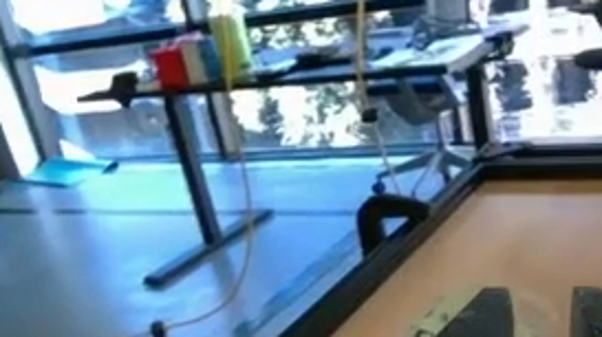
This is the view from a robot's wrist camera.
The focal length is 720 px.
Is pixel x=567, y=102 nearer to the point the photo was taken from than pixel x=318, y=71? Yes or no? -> no
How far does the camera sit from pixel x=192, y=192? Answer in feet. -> 10.7 ft
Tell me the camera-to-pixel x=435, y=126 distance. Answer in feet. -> 11.3 ft
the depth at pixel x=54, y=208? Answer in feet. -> 14.2 ft
